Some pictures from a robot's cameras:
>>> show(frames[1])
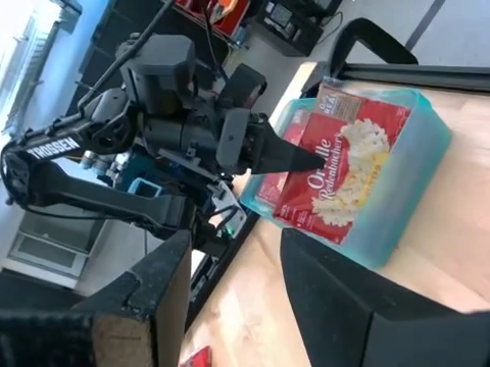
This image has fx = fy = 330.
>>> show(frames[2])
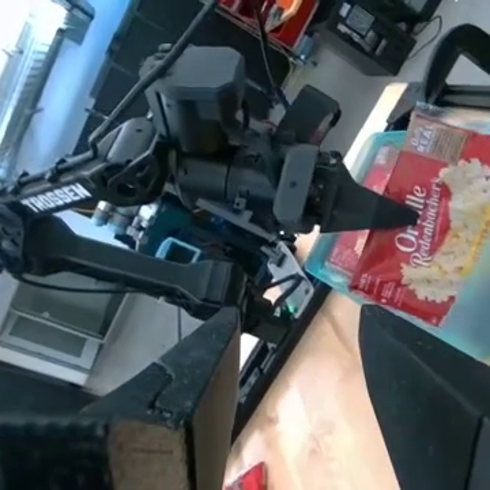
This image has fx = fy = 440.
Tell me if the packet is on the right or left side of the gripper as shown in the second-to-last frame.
right
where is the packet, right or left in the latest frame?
right
